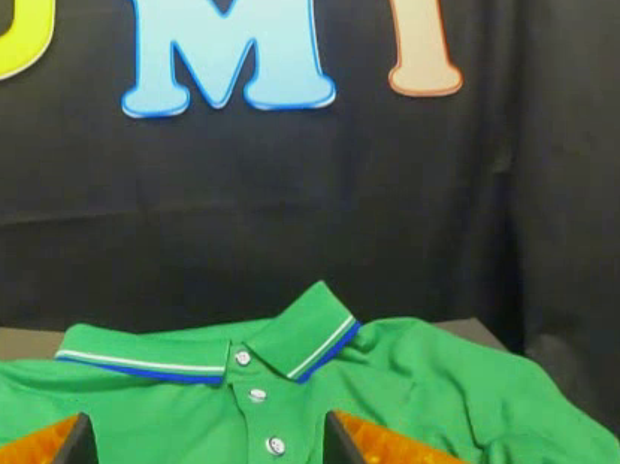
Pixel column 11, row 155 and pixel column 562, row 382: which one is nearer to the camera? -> That's pixel column 11, row 155.
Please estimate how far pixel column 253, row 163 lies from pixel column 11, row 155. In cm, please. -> Best guess: 42.6 centimeters.
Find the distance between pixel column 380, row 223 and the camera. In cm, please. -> The camera is 93.8 centimeters from pixel column 380, row 223.
